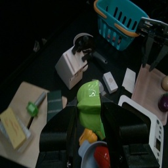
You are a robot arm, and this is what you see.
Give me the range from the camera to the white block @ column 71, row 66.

14.4 inches

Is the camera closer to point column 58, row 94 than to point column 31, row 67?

yes

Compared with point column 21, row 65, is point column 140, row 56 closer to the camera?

no

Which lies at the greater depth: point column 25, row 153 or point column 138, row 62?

point column 138, row 62

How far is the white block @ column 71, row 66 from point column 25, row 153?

9.1 inches

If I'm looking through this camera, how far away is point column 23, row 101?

11.7 inches

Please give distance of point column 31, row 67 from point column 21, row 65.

1.6 inches

